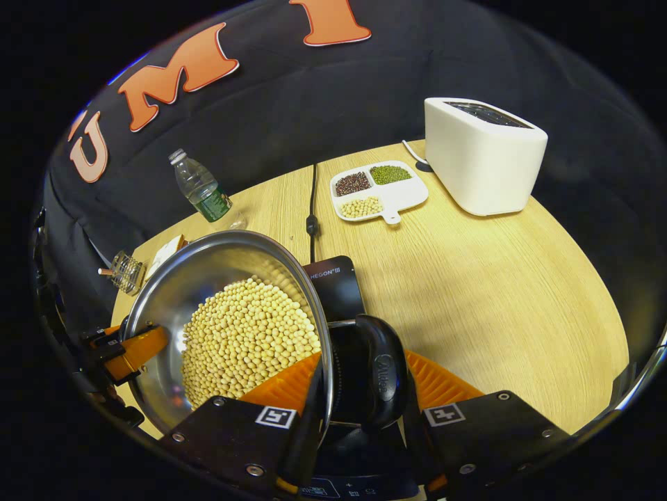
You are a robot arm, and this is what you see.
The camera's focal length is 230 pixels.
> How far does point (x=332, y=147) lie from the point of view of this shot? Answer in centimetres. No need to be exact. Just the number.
53
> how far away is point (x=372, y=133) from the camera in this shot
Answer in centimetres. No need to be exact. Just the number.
51
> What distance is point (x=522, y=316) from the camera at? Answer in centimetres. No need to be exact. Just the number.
17
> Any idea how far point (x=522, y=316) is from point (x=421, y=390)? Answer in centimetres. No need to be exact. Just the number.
18
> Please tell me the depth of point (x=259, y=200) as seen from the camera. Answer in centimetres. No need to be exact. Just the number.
48
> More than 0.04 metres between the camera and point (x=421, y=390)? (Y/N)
Y
